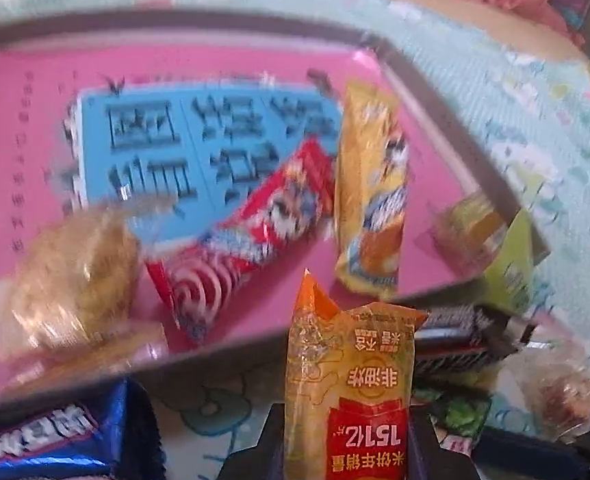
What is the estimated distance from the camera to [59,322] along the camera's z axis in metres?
0.11

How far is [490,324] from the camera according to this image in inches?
5.99

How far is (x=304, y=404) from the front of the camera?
0.10 m

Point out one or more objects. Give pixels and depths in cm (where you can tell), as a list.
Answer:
- red packet (252, 237): 15.9 cm
- clear-wrapped cake (81, 271)
- yellow packet (369, 189): 19.6 cm
- blue Oreo pack (40, 476): 8.1 cm
- orange rice-cracker packet (355, 374): 10.1 cm

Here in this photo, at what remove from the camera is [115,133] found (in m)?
0.20

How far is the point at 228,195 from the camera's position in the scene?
19.9cm

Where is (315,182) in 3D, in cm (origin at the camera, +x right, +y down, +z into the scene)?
(0.9, -2.6, 19.2)

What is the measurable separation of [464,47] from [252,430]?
20.02 inches

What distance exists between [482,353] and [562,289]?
0.16 m

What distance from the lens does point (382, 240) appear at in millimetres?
180

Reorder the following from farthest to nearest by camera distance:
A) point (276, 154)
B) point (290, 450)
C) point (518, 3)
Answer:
point (518, 3) → point (276, 154) → point (290, 450)

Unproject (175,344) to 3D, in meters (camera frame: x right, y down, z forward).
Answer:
(-0.039, 0.032, 0.130)

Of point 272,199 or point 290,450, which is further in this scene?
point 272,199

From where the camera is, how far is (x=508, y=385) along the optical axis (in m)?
0.19

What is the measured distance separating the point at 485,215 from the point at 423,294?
0.09 m

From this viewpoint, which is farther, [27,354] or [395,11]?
[395,11]

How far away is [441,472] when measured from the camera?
7.9 cm

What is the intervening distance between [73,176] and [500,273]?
19.7 cm
